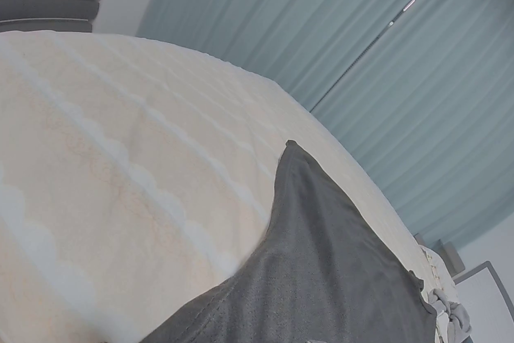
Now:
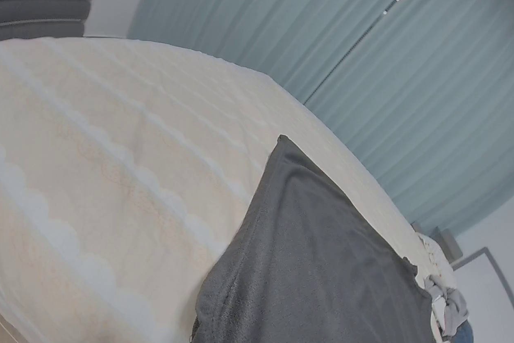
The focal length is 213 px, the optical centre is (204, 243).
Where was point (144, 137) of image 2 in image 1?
[142, 133]
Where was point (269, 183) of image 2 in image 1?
[278, 189]
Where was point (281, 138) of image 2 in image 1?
[289, 143]
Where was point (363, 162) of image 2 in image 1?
[368, 172]
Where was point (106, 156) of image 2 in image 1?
[98, 151]
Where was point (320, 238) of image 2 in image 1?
[330, 250]
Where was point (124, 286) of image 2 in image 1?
[107, 303]
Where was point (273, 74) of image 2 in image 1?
[280, 80]
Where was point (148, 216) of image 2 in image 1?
[141, 221]
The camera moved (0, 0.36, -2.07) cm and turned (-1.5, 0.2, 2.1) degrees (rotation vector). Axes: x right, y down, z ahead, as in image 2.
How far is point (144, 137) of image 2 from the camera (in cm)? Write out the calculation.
Same point in image 1: (142, 133)
Lens distortion: too large to triangulate
Depth by eye: about 18.1 cm
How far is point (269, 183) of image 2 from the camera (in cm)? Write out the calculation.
Same point in image 1: (278, 189)
Lens distortion: small
Corrected for the turn = (278, 189) rotated by (1.5, -0.2, -2.1) degrees = (276, 180)
Shift in x = 276 - 269 = 7 px, too small to triangulate
Depth by eye: about 24.0 cm
